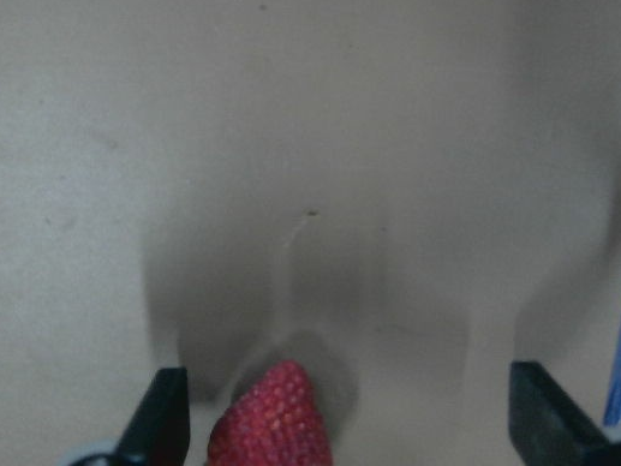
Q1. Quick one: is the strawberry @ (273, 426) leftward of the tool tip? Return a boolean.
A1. true

